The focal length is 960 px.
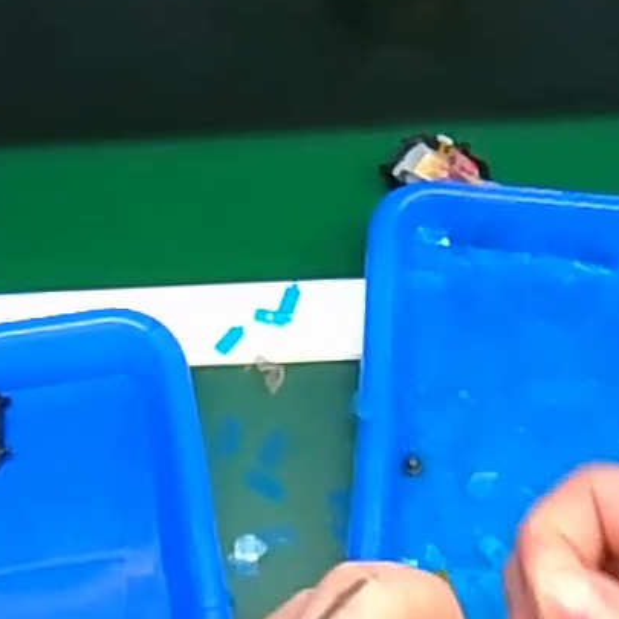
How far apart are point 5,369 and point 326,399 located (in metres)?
0.136

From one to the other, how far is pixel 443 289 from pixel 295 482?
109 mm

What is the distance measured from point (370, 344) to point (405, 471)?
4.9 centimetres

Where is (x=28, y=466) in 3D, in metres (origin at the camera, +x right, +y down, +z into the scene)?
(-0.114, 0.063, 0.389)

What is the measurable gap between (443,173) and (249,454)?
174mm

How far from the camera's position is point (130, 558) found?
1.224 feet

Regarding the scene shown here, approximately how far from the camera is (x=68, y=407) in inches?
15.79

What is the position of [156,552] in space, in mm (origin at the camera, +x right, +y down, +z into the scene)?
(-58, 90, 373)

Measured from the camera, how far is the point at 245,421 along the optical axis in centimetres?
41.0

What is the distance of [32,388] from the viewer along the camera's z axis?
1.322ft

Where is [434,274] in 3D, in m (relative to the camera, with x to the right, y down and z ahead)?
(0.054, -0.017, 0.445)

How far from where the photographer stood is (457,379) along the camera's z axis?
1.362ft

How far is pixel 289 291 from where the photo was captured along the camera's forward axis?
0.445 m

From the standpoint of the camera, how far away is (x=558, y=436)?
40.9 centimetres

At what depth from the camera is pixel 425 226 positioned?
448 mm

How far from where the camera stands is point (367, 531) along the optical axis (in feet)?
1.189

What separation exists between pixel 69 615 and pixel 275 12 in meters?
1.302

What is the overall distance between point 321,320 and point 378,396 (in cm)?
5.7
